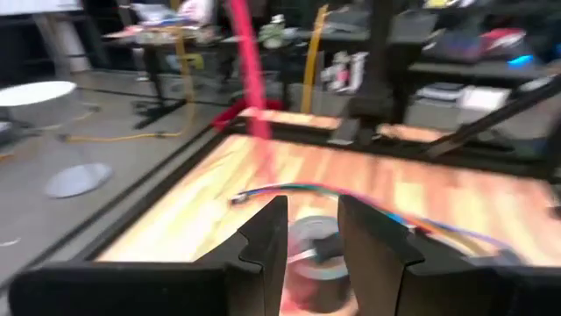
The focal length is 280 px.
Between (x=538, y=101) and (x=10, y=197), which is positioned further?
(x=10, y=197)

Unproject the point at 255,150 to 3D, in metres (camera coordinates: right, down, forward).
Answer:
(-0.072, -0.027, 0.738)

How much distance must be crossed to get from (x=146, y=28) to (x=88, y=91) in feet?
7.78

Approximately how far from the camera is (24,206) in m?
1.89

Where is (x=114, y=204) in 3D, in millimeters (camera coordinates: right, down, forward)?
(-1142, 291, 1904)

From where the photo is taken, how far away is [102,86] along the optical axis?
420.1 centimetres

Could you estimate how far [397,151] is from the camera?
680 millimetres

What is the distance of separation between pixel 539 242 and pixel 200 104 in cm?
345.3

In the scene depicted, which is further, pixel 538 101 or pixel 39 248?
pixel 39 248

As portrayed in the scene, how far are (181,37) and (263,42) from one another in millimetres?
708

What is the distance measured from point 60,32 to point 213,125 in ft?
11.33

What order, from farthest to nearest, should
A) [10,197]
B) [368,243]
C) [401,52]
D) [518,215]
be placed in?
[10,197], [401,52], [518,215], [368,243]

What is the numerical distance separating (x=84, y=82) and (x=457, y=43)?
515.1 cm

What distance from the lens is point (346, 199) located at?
0.328 feet

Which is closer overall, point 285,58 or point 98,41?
point 285,58

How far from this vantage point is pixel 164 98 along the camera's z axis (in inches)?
128.04

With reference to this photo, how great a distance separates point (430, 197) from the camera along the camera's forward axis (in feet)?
1.85

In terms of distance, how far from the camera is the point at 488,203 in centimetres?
54.5

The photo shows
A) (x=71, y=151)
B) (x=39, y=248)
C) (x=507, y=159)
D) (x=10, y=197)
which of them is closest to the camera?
(x=507, y=159)

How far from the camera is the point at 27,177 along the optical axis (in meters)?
2.19

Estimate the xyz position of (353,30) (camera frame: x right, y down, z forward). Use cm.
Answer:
(25.5, -47.2, 102.0)

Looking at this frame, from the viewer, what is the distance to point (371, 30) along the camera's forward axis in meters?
0.54

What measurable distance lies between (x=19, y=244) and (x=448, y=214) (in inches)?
84.85
